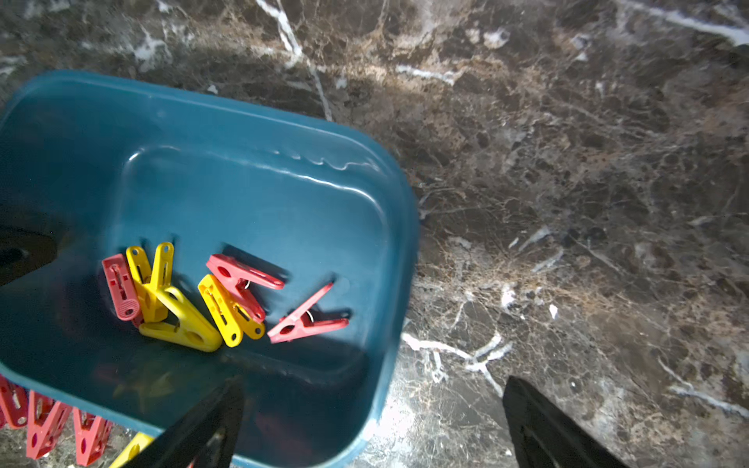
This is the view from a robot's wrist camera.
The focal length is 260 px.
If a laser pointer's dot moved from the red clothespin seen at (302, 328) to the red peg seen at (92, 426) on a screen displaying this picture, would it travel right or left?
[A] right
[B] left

B

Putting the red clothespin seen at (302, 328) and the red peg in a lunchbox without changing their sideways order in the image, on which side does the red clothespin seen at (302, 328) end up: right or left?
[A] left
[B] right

B

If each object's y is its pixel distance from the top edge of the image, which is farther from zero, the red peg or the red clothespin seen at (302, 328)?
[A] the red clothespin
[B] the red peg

B

